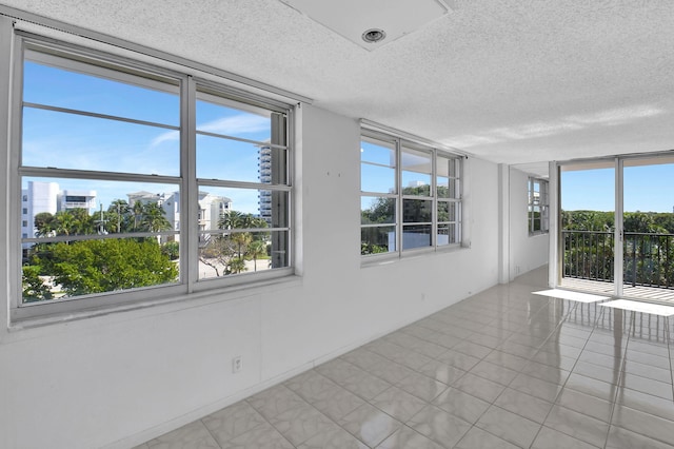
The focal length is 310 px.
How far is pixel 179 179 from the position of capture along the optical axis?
2293mm

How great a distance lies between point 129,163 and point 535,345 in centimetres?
419

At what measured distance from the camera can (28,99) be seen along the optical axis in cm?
179

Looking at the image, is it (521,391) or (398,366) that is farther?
(398,366)

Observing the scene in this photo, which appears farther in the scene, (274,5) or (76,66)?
(76,66)

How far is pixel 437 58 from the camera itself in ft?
6.94

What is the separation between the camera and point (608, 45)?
1925mm

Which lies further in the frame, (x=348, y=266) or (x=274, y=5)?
(x=348, y=266)

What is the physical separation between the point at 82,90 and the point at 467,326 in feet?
14.5

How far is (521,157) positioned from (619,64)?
150 inches

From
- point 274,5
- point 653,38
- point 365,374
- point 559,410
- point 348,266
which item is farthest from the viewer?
point 348,266

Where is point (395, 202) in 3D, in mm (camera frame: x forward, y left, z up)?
(4156, -776, 287)

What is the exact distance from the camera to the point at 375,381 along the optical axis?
2.71m

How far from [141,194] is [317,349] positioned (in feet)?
6.64

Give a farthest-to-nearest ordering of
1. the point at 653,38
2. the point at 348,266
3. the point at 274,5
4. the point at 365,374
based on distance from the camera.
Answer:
the point at 348,266
the point at 365,374
the point at 653,38
the point at 274,5

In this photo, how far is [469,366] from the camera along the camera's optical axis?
2965 millimetres

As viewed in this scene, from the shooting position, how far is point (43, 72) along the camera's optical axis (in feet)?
6.12

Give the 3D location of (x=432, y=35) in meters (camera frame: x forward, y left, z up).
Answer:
(1.83, -0.56, 1.11)

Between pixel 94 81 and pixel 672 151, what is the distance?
7489 mm

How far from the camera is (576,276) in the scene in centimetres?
654

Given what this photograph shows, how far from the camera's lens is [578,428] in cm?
209

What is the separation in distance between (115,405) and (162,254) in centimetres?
96

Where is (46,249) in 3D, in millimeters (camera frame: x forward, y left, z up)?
(1844, 1709, -146)
